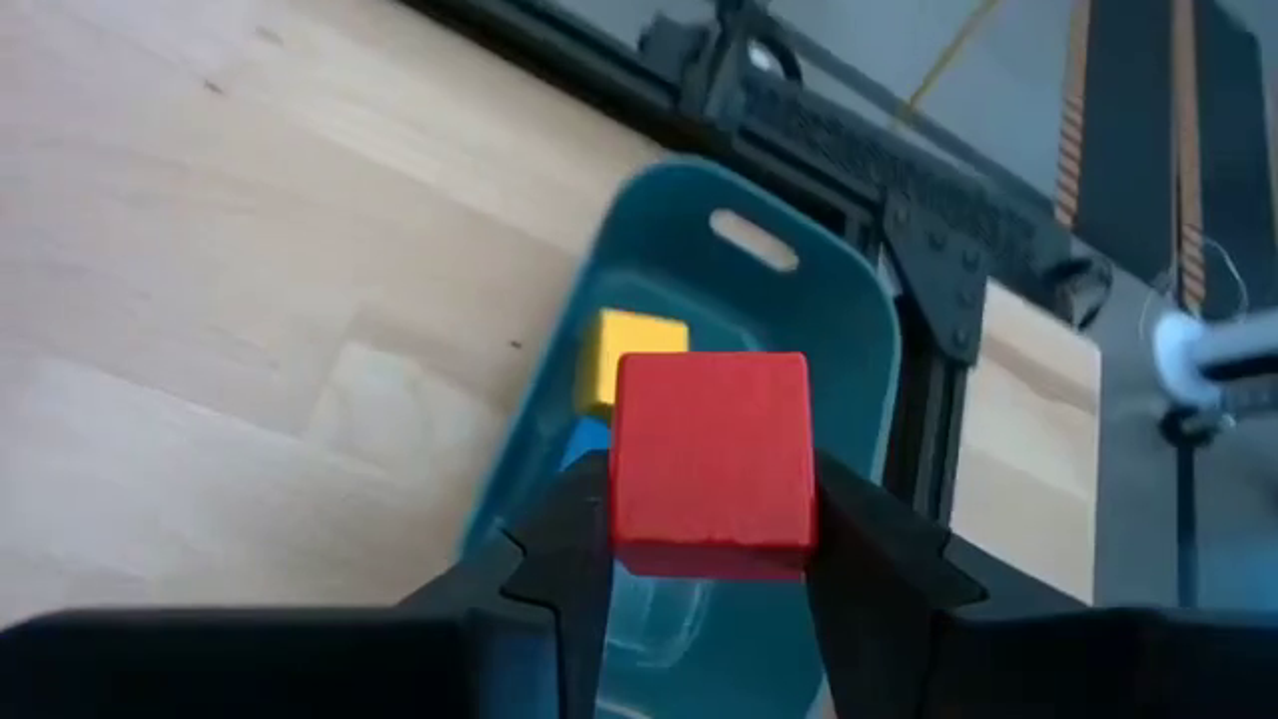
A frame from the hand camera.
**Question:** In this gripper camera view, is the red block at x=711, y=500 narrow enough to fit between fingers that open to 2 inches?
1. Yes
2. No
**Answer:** 1

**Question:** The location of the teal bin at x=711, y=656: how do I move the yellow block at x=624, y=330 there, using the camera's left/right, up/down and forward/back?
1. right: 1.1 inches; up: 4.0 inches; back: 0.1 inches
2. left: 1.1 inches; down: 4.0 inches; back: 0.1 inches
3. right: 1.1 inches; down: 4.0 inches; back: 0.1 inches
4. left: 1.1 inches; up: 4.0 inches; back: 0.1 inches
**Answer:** 3

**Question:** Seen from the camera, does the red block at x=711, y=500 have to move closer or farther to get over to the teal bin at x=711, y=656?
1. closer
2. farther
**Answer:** 2

